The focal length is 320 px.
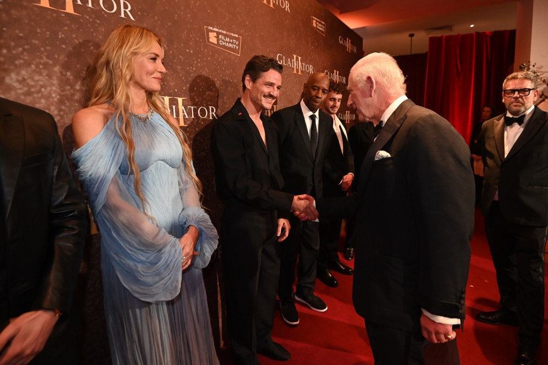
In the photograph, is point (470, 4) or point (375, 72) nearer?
point (375, 72)

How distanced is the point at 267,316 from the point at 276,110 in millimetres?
1804

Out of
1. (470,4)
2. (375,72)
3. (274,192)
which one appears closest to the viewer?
(375,72)

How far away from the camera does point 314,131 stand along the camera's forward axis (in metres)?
2.88

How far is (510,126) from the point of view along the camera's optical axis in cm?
256

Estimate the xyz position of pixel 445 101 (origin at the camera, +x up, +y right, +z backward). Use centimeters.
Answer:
(217, 457, -845)

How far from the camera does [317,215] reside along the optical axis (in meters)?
1.99

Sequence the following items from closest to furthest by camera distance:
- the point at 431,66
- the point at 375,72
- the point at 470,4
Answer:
the point at 375,72
the point at 470,4
the point at 431,66

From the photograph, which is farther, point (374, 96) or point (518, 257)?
point (518, 257)

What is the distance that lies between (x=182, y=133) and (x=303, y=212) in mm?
888

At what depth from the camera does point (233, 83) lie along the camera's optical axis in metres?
2.63

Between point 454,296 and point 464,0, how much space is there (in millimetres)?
6152

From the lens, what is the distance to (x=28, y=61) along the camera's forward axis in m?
1.34

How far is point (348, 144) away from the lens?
3.67 metres

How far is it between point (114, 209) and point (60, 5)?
966mm

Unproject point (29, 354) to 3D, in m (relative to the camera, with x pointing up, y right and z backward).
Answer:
(-0.49, -0.69, -0.89)

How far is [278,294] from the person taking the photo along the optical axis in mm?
2854

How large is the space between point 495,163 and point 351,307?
178 centimetres

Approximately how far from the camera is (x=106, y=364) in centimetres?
172

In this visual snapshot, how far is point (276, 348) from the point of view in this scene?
2293 millimetres

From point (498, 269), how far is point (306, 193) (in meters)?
1.74

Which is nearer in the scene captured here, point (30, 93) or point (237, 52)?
point (30, 93)

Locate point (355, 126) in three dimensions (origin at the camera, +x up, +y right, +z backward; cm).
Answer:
(72, 105, -410)
